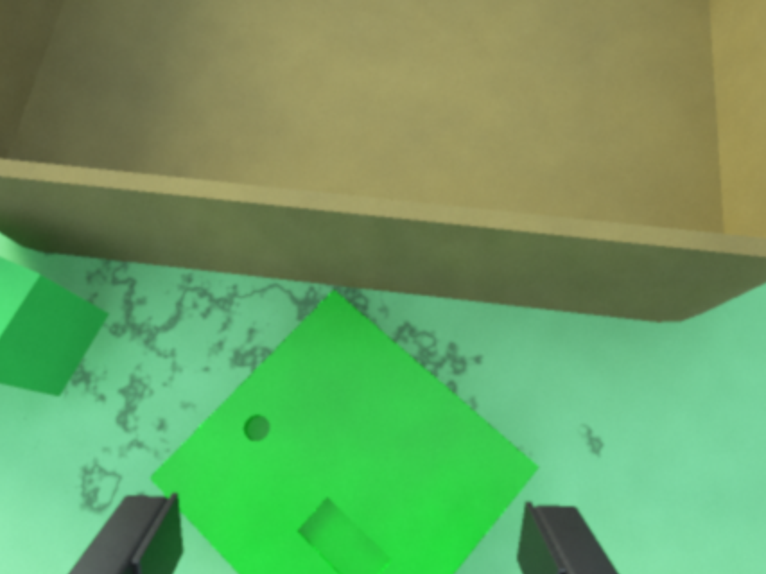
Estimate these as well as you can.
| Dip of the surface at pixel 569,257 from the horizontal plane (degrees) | 90 |
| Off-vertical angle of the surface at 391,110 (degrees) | 90 |
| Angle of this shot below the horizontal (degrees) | 70 |
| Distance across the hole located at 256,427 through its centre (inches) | 0.4 |
